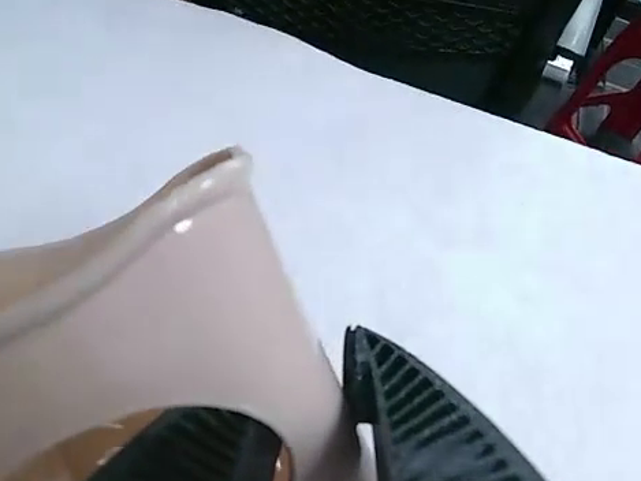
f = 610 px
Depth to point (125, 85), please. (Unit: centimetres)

40.9 centimetres

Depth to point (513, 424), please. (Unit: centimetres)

29.8 centimetres

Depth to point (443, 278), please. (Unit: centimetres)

34.7 centimetres

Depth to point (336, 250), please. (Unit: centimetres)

34.9 centimetres

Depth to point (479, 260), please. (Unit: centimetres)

35.8 centimetres

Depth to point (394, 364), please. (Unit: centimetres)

12.6 centimetres

